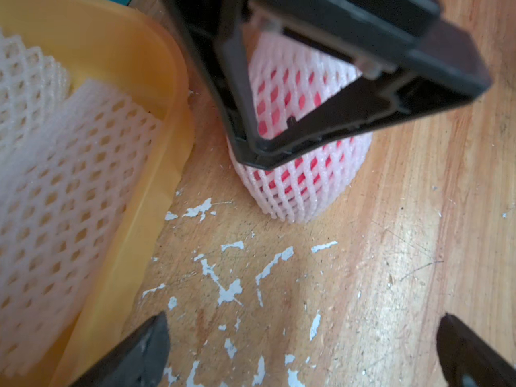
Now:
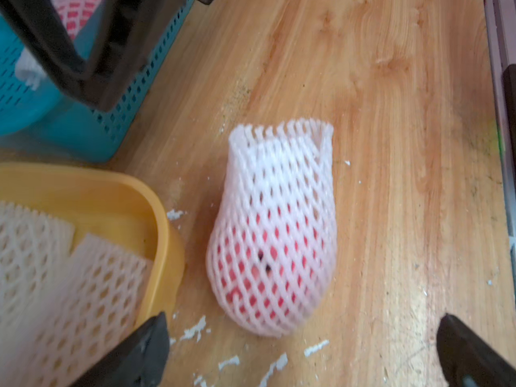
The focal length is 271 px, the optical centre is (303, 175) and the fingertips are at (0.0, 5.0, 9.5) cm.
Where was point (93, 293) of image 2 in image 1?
[93, 137]
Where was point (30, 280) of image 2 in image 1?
[20, 112]
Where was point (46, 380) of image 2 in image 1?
[38, 212]
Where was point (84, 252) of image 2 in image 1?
[84, 95]
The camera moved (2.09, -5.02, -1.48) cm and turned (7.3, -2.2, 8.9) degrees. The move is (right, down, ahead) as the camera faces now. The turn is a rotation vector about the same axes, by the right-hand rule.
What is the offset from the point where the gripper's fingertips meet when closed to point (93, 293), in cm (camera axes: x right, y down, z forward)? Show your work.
Same point in image 1: (93, 137)
Lens distortion: small, but non-square pixels can throw off triangulation
Estimated depth ≈ 16.3 cm
Right of the camera ≈ -12.7 cm
Down from the camera ≈ 6.7 cm
Offset = (right, down, depth) − fingertips = (-12.7, 6.7, 16.3) − (0.0, 5.0, 9.5) = (-12.7, 1.7, 6.8) cm
Between the fingers? no
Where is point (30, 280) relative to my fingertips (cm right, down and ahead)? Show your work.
Same point in image 1: (20, 112)
Lens distortion: small, but non-square pixels can throw off triangulation
Estimated depth ≈ 16.6 cm
Right of the camera ≈ -16.8 cm
Down from the camera ≈ 6.1 cm
Offset = (right, down, depth) − fingertips = (-16.8, 6.1, 16.6) − (0.0, 5.0, 9.5) = (-16.8, 1.1, 7.1) cm
Between the fingers? no
